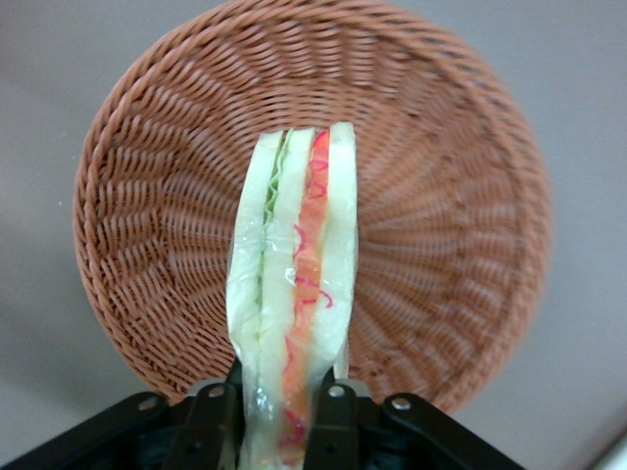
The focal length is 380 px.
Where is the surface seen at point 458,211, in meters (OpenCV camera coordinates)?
(0.099, -0.019, 0.262)

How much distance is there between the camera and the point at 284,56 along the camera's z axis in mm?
230

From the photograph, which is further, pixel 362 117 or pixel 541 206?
pixel 362 117

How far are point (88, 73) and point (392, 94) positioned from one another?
212 mm

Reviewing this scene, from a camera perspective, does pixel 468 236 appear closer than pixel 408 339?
Yes

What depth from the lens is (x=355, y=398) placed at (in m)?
0.114

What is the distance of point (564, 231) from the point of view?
0.276 m

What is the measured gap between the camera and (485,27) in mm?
246

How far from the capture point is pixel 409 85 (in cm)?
22.7

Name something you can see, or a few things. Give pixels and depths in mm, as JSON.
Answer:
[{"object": "sandwich", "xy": [294, 284], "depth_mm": 138}, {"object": "basket", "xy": [441, 225], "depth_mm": 265}]

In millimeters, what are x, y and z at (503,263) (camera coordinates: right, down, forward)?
(118, 15, 238)

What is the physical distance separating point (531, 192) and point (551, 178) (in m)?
0.073

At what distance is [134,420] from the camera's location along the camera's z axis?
0.334 ft

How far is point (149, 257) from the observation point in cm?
28.0

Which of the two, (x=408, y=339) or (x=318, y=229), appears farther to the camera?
(x=408, y=339)

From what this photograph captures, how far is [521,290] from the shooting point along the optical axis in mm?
227

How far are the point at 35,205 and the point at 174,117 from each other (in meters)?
0.146

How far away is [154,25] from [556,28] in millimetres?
266
